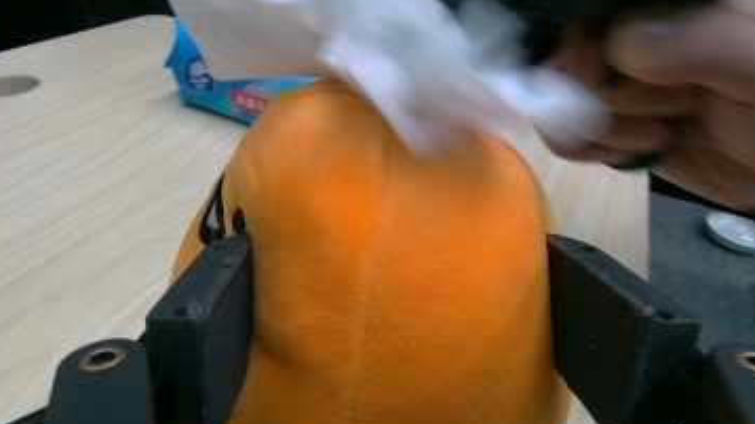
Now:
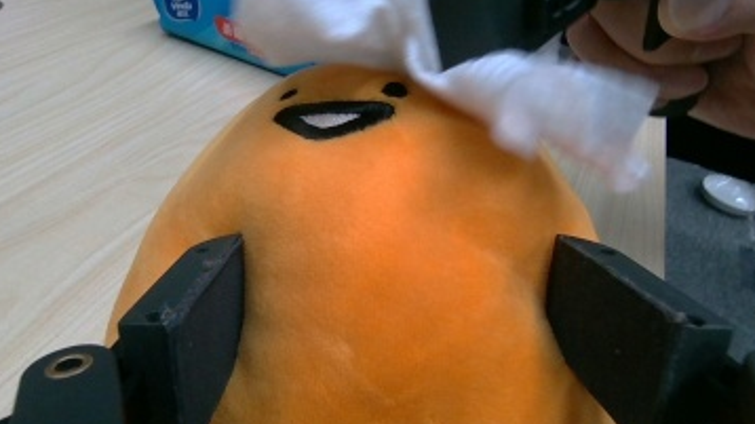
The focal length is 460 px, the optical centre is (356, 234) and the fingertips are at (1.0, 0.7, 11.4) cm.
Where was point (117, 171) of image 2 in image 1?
[141, 232]
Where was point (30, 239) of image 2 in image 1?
[66, 296]
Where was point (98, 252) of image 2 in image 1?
[126, 307]
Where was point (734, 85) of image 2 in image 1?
[697, 146]
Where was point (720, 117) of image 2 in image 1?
[685, 178]
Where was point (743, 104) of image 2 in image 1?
[706, 166]
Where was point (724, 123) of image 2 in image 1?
[689, 184]
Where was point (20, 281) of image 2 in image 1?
[56, 335]
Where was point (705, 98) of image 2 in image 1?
[670, 157]
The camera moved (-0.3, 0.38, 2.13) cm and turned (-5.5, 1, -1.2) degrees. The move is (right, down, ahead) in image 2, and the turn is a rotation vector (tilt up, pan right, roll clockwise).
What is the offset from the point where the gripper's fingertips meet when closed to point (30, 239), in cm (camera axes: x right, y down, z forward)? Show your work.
Match in image 1: (66, 296)
Lens distortion: small
Without the rotation = (66, 296) rotated by (5.5, -1, 1.2) degrees = (56, 246)
Parallax in x = 56 - 30 = 26 px
Pixels from centre = 56 - 356 = -300 px
Depth = (focal length * move right - pixels from centre * move ahead) / parallax = (460 * (-0.3) - (-300) * 2.13) / 26 = (-138 - (-639)) / 26 = 501 / 26 = 19.3 cm
Right of the camera = (x - centre x) * depth / focal length = (30 - 356) * 19.3 / 460 = -13.7 cm
Down from the camera = (y - centre y) * depth / focal length = (239 - 234) * 19.3 / 460 = 0.2 cm
From the fingertips = (right, down, depth) - fingertips = (-13.7, 0.2, 19.3) - (1.0, 0.7, 11.4) = (-14.7, -0.5, 7.9) cm
If I closed now, would that point be between the fingertips? no
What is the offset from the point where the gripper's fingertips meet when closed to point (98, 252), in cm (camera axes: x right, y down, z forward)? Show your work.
Match in image 1: (126, 307)
Lens distortion: small
Without the rotation = (126, 307) rotated by (5.5, -1, 1.2) degrees = (117, 258)
Parallax in x = 117 - 98 = 19 px
Pixels from centre = 117 - 356 = -239 px
Depth = (focal length * move right - pixels from centre * move ahead) / parallax = (460 * (-0.3) - (-239) * 2.13) / 19 = (-138 - (-509.07)) / 19 = 371.07 / 19 = 19.5 cm
Right of the camera: about -11.1 cm
Down from the camera: about 0.7 cm
From the fingertips = (right, down, depth) - fingertips = (-11.1, 0.7, 19.5) - (1.0, 0.7, 11.4) = (-12.1, 0.0, 8.1) cm
If I closed now, would that point be between the fingertips? no
